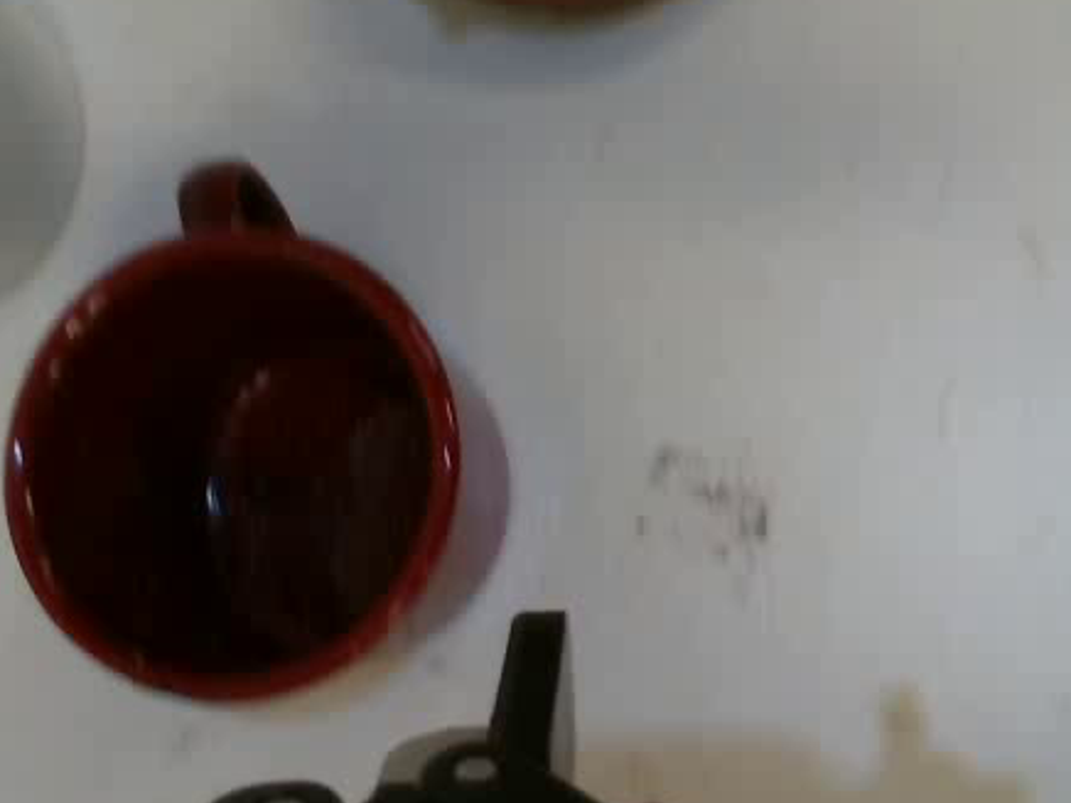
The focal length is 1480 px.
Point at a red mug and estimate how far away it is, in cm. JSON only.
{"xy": [234, 440], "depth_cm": 40.4}
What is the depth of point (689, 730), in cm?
37.9
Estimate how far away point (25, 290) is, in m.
0.424
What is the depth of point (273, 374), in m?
0.404
